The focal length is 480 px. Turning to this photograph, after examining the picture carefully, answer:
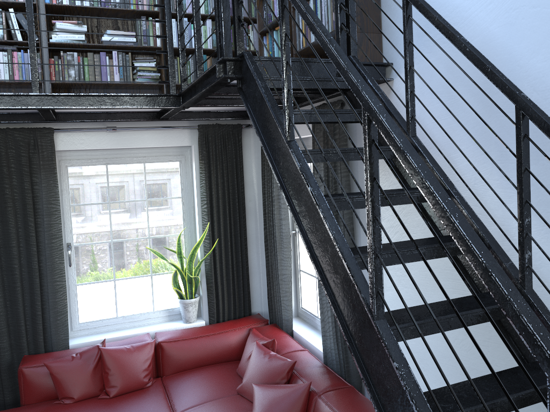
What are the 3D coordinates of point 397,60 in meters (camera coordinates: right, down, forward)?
(0.65, -0.67, 2.52)

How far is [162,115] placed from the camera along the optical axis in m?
4.10

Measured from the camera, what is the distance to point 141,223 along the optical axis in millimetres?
4272

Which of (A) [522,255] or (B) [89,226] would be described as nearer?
(A) [522,255]

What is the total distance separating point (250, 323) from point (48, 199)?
1964 millimetres

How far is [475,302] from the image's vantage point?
1.53 metres

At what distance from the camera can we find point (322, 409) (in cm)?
279

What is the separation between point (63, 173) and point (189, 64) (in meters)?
1.40

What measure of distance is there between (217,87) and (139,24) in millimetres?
1744

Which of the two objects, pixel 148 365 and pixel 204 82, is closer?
pixel 204 82

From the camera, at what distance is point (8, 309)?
12.2 feet

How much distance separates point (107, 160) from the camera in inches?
162

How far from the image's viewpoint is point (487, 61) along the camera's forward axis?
1612 millimetres

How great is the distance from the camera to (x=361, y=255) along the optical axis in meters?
1.38

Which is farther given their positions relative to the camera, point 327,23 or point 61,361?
point 61,361

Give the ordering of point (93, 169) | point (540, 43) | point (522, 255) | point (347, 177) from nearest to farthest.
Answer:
point (522, 255) → point (540, 43) → point (347, 177) → point (93, 169)

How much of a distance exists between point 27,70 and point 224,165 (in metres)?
1.70

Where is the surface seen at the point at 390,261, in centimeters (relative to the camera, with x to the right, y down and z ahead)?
(38, 25, 157)

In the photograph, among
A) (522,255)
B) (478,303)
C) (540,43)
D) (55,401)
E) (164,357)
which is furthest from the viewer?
(164,357)

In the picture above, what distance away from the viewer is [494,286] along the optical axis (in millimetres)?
910

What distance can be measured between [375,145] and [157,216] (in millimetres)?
3350

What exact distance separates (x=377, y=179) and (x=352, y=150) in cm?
63

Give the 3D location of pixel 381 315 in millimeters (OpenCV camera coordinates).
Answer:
(293, 356, 1314)
